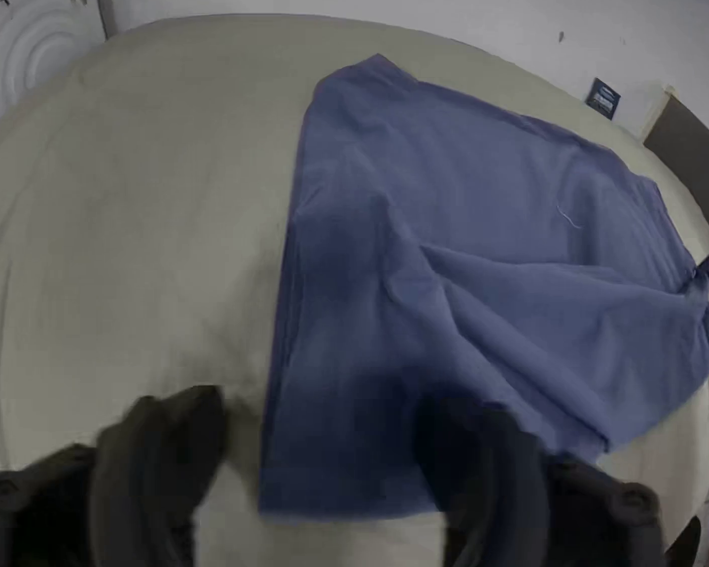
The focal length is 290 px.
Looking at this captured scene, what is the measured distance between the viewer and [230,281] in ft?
0.407

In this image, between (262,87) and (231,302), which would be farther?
(262,87)

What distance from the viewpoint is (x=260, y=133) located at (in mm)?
178

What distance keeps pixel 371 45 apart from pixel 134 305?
50.4 cm

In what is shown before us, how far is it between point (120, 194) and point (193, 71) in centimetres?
22.2

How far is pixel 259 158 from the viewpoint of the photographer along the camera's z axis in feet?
0.541

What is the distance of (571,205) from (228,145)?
11.12 inches

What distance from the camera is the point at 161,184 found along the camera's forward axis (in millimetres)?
143

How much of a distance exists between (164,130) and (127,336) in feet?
0.555

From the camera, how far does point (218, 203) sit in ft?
0.468

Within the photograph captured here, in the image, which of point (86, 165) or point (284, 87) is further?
point (284, 87)

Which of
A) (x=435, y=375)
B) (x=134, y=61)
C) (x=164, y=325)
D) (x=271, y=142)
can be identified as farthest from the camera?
(x=134, y=61)

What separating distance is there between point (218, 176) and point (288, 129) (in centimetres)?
6.8

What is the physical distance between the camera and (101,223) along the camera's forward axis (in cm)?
12.3

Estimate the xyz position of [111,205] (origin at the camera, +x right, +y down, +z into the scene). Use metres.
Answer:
(-0.151, -0.048, 0.130)

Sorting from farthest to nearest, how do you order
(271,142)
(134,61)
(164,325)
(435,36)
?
1. (435,36)
2. (134,61)
3. (271,142)
4. (164,325)

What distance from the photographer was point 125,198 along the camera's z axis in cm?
13.4

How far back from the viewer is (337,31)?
1.367 ft

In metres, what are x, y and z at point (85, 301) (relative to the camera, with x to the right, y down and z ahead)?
(-0.136, 0.011, 0.102)

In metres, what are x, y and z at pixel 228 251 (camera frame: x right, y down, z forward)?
(-0.061, -0.015, 0.130)

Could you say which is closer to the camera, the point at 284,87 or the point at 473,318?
the point at 473,318

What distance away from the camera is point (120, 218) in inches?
5.00

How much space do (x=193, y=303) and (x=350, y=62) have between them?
0.340 m
